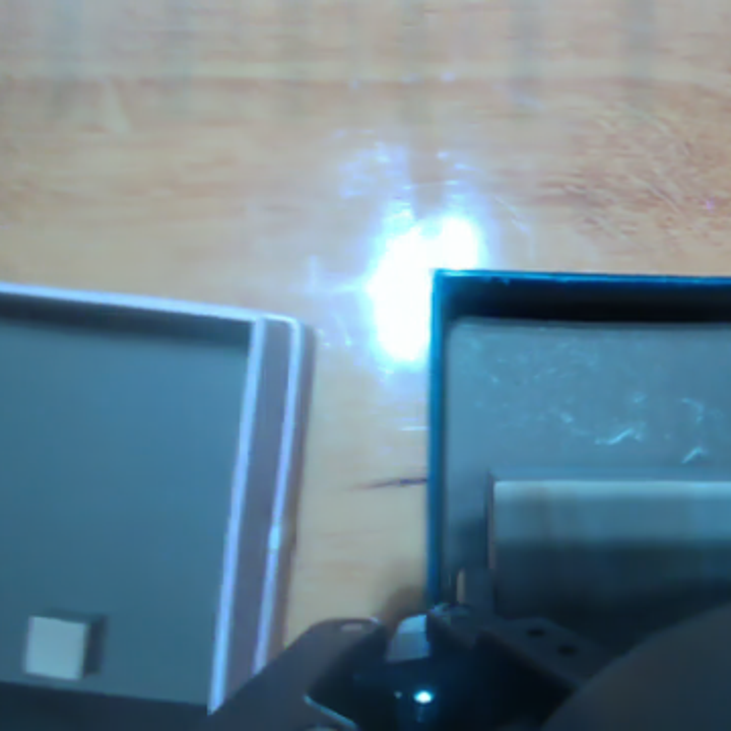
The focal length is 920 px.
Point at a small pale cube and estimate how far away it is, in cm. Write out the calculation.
Pixel: (59, 658)
Opposite edges: (58, 679), (65, 616)
Size in the image = sqrt((65 - 58)^2 + (679 - 616)^2) = 63 px
Real size: about 2.2 cm
Distance from the camera = focal length * real size / size in the image = 920 * 2.2 / 63 = 32.1 cm
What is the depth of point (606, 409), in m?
0.354
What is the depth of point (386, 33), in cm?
36.5
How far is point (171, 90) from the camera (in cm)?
36.3
